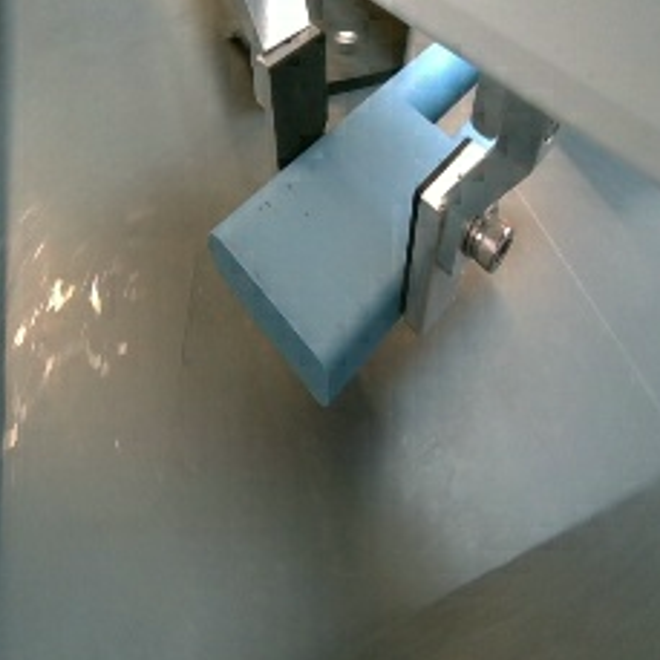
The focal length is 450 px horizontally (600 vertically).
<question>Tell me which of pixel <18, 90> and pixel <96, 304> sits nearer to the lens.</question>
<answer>Pixel <96, 304>.</answer>
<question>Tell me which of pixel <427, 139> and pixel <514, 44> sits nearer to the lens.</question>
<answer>Pixel <514, 44>.</answer>
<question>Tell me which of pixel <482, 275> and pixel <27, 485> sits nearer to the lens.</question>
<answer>Pixel <27, 485>.</answer>
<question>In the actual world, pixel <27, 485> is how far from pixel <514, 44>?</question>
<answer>Around 17.3cm.</answer>
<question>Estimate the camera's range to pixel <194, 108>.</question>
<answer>Around 24.7cm.</answer>
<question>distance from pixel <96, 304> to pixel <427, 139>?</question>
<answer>Around 14.2cm.</answer>
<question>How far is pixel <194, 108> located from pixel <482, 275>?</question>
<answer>Around 16.8cm.</answer>
